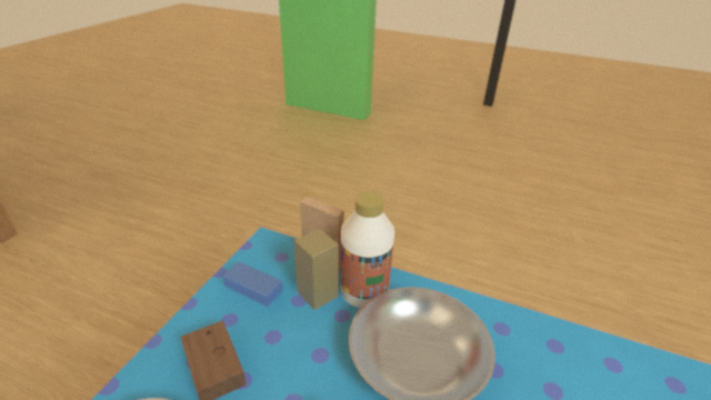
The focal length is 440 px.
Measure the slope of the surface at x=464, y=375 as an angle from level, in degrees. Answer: 33
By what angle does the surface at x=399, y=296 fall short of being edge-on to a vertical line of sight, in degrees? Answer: 32
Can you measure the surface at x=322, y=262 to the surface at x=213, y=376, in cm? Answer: 15
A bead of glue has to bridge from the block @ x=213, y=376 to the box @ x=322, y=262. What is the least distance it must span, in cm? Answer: 9
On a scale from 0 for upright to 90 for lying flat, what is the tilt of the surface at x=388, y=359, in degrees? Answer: 90
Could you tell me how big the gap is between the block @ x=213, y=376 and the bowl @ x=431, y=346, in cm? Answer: 10
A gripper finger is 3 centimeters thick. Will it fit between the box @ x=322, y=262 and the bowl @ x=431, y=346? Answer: yes
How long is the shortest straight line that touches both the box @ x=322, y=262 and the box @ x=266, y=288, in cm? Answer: 2
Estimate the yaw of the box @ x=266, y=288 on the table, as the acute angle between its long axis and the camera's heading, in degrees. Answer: 63
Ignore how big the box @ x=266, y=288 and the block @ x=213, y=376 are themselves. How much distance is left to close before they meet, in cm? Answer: 5
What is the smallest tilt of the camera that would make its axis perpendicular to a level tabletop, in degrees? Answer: 55
